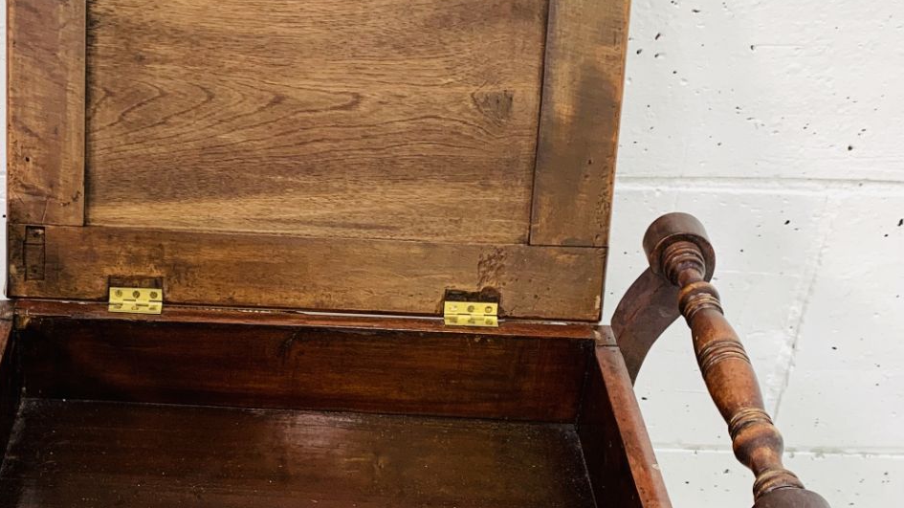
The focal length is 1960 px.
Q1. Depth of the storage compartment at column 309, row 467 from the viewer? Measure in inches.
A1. Depth: 50.5 inches.

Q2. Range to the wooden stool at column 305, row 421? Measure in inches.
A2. The depth is 52.2 inches.

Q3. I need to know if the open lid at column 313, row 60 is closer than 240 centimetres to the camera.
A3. yep

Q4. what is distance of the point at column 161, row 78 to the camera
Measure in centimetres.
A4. 127.6 centimetres, roughly.

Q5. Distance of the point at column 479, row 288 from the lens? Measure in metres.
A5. The depth is 1.292 metres.

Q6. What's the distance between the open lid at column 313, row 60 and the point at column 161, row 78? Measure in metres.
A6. Somewhere around 0.099 metres.

